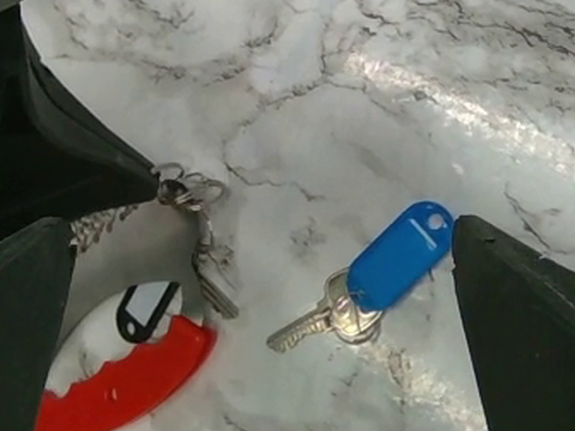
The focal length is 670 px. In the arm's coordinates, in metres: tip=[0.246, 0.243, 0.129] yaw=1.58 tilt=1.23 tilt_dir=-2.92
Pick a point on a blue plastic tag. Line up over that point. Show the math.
Blue plastic tag: pixel (414, 240)
Going straight down, the gripper lands at: (431, 278)
Offset right in the picture ≈ -0.005 m
Offset up in the picture ≈ 0.014 m
Picture right, in the arm's axes = (cos(yaw), sin(yaw)) = (cos(1.58), sin(1.58)) = (-0.009, 1.000)
Picture up, in the arm's axes = (-sin(yaw), cos(yaw)) = (-1.000, -0.009)
Move = offset right × picture right + offset up × picture up = -0.005 × (-0.009, 1.000) + 0.014 × (-1.000, -0.009) = (-0.014, -0.005) m
Goal = tip + move = (0.246, 0.243) + (-0.014, -0.005) = (0.232, 0.238) m
Length of the move = √((-0.014)² + (-0.005)²) = 0.015 m
Already lined up (within 0.02 m)? 0.015 < 0.02, so yes
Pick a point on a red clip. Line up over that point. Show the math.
Red clip: pixel (130, 385)
Going straight down, the gripper lands at: (431, 278)
Offset right in the picture ≈ -0.141 m
Offset up in the picture ≈ -0.039 m
Picture right, in the arm's axes = (cos(yaw), sin(yaw)) = (cos(1.58), sin(1.58)) = (-0.009, 1.000)
Picture up, in the arm's axes = (-sin(yaw), cos(yaw)) = (-1.000, -0.009)
Move = offset right × picture right + offset up × picture up = -0.141 × (-0.009, 1.000) + (-0.039) × (-1.000, -0.009) = (0.040, -0.141) m
Goal = tip + move = (0.246, 0.243) + (0.040, -0.141) = (0.286, 0.102) m
Length of the move = √(0.040² + (-0.141)²) = 0.147 m
Already lined up (within 0.02 m)? 0.147 ≥ 0.02, so no
